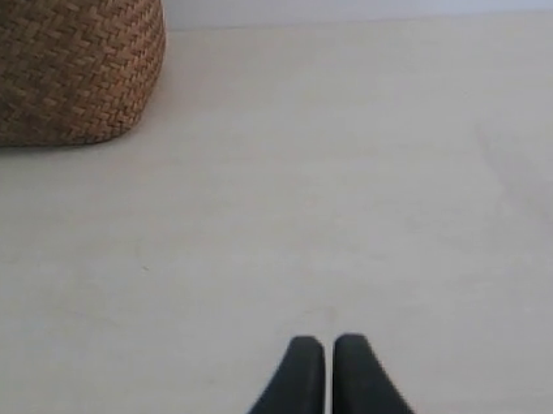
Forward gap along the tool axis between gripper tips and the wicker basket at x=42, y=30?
31.8cm.
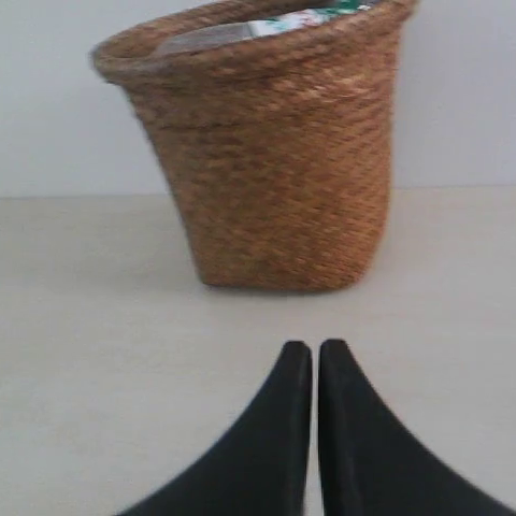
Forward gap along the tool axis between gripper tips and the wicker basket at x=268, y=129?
26.4cm.
